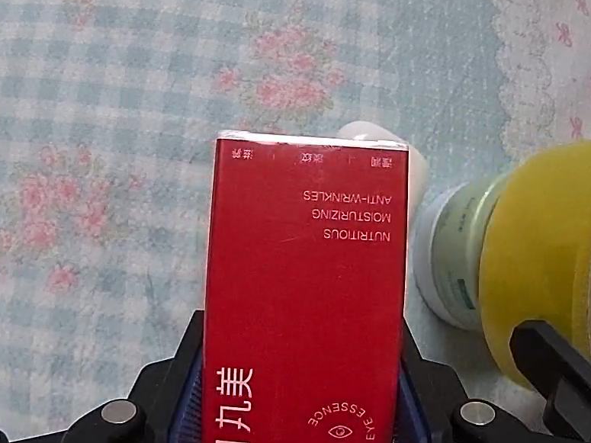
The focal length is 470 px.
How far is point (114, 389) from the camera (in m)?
0.157
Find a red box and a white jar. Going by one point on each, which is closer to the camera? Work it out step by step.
Red box: at (306, 350), depth ≈ 8.6 cm
White jar: at (448, 262), depth ≈ 15.9 cm
Compare the depths: 8.6 < 15.9
Answer: red box
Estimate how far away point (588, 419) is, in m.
0.084
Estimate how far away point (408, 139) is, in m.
0.196
